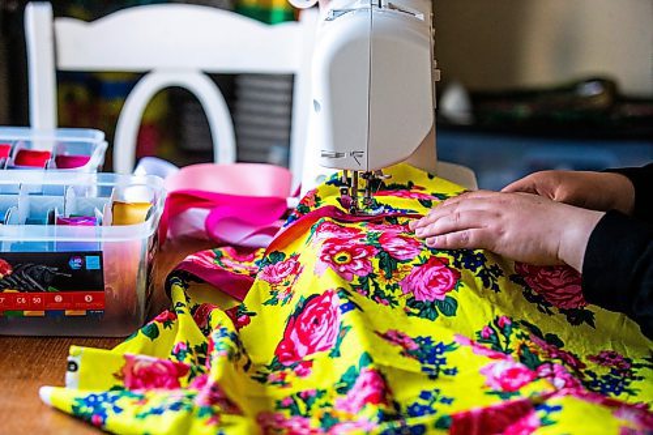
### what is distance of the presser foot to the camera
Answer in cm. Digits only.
148

